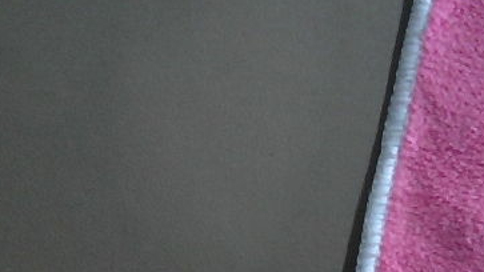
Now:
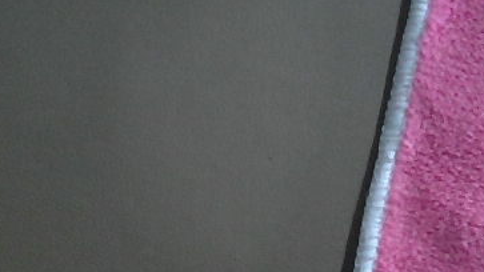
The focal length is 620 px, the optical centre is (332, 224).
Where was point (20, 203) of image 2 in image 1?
[19, 199]
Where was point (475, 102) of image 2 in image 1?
[479, 96]
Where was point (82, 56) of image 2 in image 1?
[81, 51]
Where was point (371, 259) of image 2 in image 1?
[373, 256]
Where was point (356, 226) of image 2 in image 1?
[359, 222]
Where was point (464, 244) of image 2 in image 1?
[468, 241]
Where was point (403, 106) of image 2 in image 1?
[406, 101]
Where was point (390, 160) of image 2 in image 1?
[393, 156]
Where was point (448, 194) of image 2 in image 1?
[452, 190]
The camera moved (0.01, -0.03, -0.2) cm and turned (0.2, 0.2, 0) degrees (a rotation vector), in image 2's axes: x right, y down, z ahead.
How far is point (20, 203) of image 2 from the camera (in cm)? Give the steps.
Same point in image 1: (19, 199)
Lens distortion: small
Corrected for the turn = (19, 199) rotated by (-0.2, -0.2, 0) degrees = (16, 201)
Parallax in x = 16 − 20 = -4 px, too small to triangulate
Depth ≈ 17.8 cm
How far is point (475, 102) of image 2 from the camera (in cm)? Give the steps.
Same point in image 1: (479, 96)
Lens distortion: small
Corrected for the turn = (479, 96) rotated by (-0.2, -0.2, 0) degrees = (477, 98)
Parallax in y = 98 − 102 = -4 px, too small to triangulate
Depth ≈ 19.3 cm
